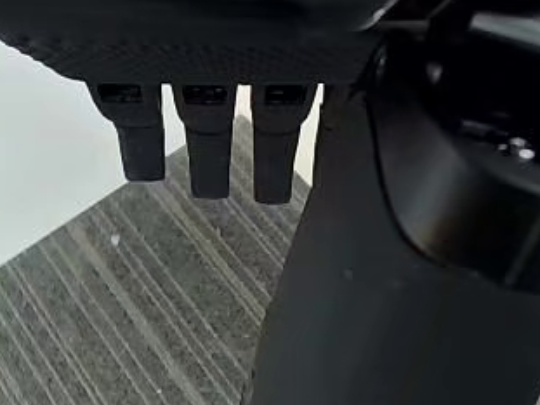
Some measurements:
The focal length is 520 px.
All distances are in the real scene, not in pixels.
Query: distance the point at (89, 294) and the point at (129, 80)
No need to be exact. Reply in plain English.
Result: The distance from the point at (89, 294) to the point at (129, 80) is 554 millimetres.
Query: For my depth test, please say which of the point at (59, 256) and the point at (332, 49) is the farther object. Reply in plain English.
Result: Of the point at (59, 256) and the point at (332, 49), the more remote from the camera is the point at (59, 256).
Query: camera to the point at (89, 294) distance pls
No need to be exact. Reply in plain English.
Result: The camera's distance to the point at (89, 294) comes out to 600 millimetres.
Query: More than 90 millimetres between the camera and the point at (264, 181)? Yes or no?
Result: Yes
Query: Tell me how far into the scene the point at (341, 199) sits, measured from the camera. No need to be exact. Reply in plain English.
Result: The photo places the point at (341, 199) at a depth of 74 millimetres.
